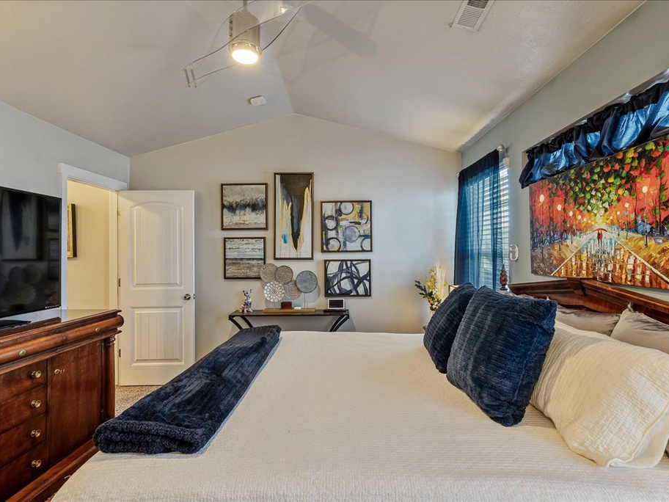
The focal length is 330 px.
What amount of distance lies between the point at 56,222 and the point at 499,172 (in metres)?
3.27

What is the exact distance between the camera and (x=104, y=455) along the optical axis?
38.0 inches

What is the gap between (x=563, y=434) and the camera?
106 cm

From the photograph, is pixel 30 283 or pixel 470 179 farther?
pixel 470 179

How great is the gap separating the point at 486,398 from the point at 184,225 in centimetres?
312

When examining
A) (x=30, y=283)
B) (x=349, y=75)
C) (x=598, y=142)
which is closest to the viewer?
(x=598, y=142)

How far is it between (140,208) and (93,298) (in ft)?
3.61

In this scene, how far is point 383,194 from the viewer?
11.9 ft

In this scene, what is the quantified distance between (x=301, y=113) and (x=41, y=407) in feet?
10.5

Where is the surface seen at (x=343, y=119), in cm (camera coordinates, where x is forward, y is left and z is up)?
(346, -9, 136)

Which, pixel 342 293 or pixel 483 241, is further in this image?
pixel 342 293

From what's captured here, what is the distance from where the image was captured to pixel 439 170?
364 centimetres

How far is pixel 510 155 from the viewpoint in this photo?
2585mm

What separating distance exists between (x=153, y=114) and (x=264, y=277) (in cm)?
181

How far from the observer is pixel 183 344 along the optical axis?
3371 millimetres

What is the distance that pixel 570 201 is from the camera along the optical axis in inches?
74.7

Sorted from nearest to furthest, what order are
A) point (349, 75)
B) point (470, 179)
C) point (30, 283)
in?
point (30, 283) → point (349, 75) → point (470, 179)

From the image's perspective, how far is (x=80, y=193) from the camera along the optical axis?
138 inches

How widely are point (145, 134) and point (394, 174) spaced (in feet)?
8.26

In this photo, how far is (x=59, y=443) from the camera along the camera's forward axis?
6.14 feet

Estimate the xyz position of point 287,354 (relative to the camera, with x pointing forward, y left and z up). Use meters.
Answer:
(1.94, 0.27, -0.60)

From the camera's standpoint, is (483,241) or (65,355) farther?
(483,241)

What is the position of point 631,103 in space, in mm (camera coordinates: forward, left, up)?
(1449, -1256, 623)
